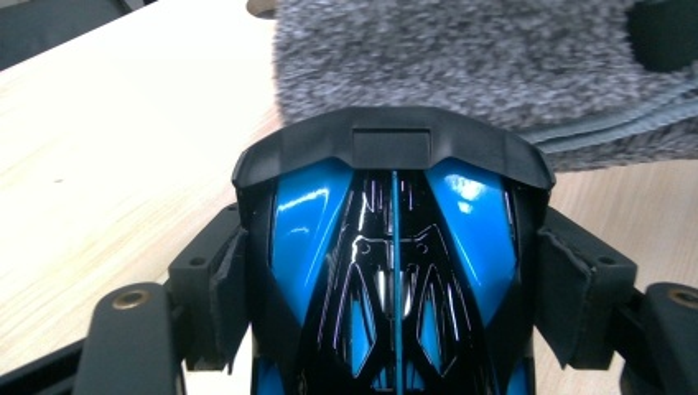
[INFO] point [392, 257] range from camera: 2.8 inches
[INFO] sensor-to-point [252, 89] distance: 10.4 inches
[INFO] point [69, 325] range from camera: 6.7 inches
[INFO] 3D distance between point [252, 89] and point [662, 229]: 11.0 inches
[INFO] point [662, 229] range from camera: 8.2 inches
